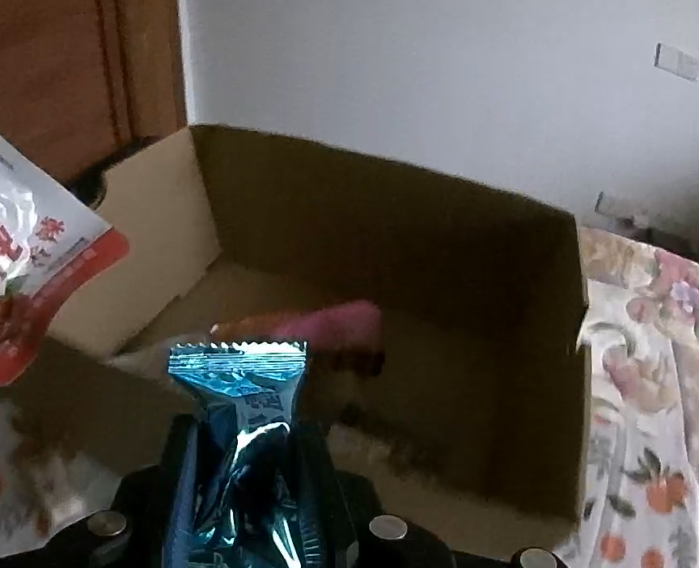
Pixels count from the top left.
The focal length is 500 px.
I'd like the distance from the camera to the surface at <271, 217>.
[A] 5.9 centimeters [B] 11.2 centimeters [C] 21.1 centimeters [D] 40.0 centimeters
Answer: D
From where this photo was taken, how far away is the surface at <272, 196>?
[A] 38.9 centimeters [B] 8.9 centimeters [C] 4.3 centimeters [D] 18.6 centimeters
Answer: A
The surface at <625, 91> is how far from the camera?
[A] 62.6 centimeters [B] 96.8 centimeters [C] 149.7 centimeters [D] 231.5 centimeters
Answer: C
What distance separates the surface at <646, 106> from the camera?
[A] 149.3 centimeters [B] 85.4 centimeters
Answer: A
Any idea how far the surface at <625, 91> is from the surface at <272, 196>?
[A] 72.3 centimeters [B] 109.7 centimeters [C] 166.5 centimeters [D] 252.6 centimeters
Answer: C
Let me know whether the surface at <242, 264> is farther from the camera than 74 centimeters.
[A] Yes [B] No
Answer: B
